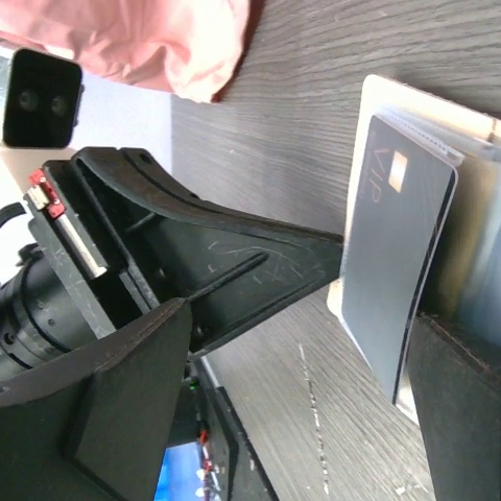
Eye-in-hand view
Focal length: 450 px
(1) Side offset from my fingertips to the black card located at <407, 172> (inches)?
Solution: 1.3 in right
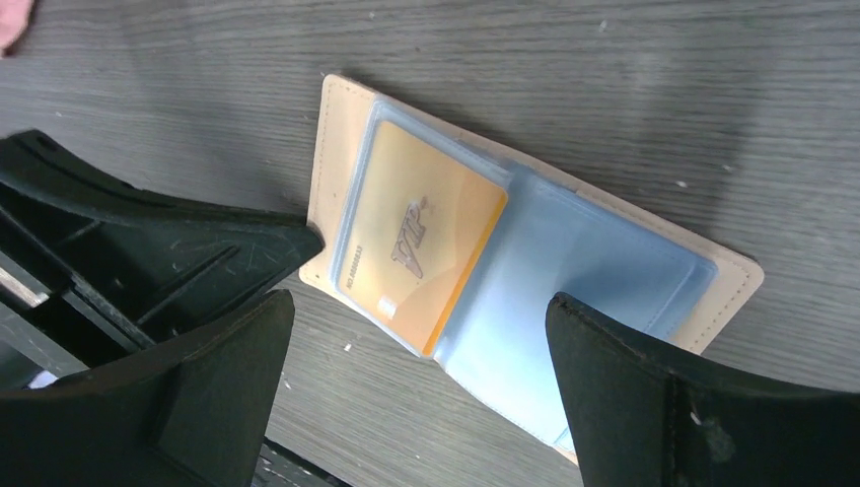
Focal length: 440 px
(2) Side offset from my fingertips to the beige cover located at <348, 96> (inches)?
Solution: 1.0 in left
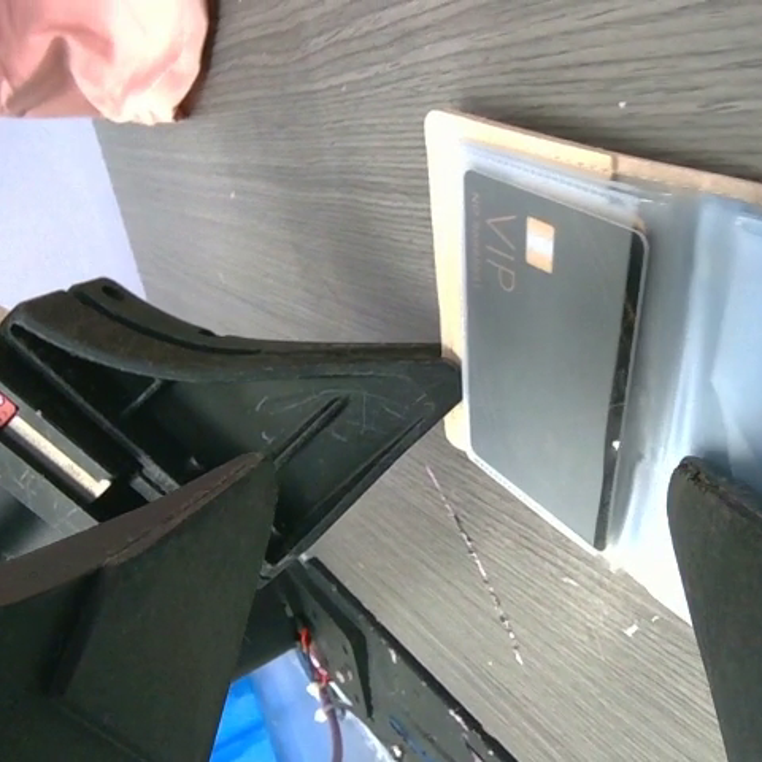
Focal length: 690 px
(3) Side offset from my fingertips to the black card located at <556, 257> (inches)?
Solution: 0.8 in right
